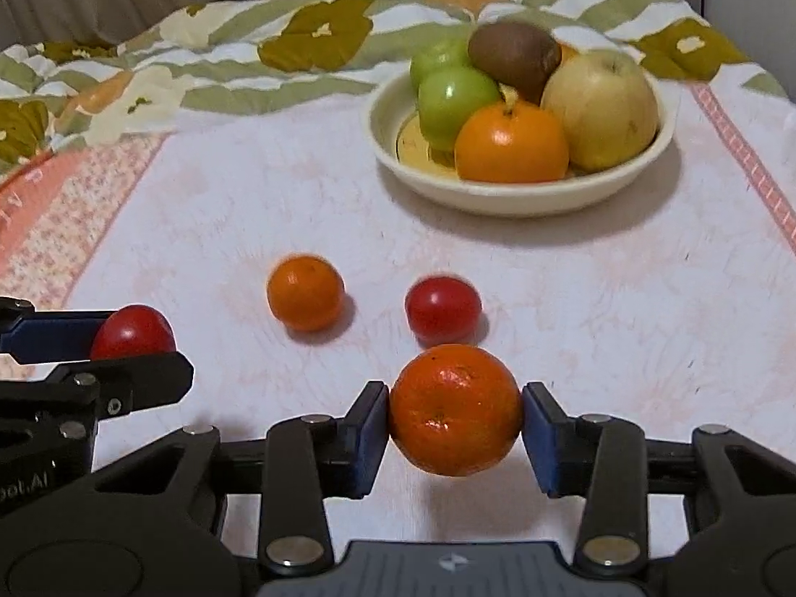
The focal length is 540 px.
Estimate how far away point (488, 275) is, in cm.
27.1
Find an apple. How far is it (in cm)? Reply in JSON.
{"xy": [452, 94], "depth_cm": 31.1}
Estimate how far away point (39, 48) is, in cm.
111.7
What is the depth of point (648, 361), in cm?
22.5
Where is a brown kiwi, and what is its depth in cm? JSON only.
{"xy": [517, 55], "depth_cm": 30.1}
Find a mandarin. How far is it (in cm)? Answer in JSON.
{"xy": [457, 404], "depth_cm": 12.6}
